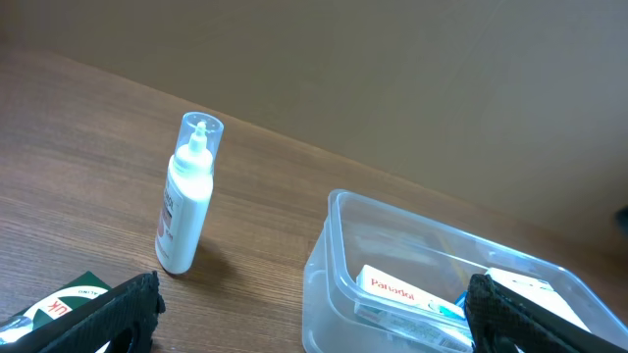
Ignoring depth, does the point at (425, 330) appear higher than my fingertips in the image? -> Nope.
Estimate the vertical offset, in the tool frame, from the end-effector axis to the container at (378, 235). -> The up/down move of the end effector in its own frame that lines it up with the container at (378, 235) is 0.136 m down.
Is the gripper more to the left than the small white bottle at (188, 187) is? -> nope
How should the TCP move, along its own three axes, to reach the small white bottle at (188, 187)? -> Shift 0.093 m left, 0.038 m down and 0.137 m forward.
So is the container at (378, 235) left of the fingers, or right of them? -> Right, that's it.
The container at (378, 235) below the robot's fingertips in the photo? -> Nope.
